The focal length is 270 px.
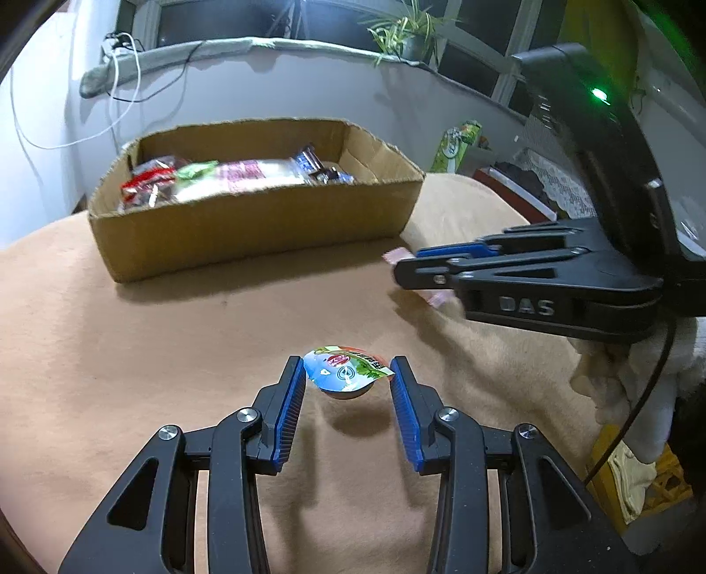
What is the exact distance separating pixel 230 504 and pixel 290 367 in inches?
2.67

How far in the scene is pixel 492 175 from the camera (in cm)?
75.3

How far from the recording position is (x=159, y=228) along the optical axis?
0.131 metres

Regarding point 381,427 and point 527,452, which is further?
point 381,427

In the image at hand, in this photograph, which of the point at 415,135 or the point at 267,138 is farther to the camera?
the point at 415,135

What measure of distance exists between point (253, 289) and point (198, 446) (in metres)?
0.124

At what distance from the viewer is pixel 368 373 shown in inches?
4.14

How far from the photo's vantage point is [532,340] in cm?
19.6

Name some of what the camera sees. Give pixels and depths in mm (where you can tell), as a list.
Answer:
- small jelly cup (345, 372): 105 mm
- potted plant (405, 35)

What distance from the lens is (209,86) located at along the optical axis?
0.421 meters

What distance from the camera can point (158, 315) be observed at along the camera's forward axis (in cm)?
14.4

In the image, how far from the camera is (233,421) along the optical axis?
7.1 cm

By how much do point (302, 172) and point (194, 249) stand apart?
0.124 meters

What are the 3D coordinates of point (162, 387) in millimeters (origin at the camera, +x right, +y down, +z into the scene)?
(-102, 51, 117)

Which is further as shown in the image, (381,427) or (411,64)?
(411,64)

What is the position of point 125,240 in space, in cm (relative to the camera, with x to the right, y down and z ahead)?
(-13.9, -3.3, 12.5)

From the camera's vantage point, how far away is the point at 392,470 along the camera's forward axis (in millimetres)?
115

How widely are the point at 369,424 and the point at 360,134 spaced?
0.292 m
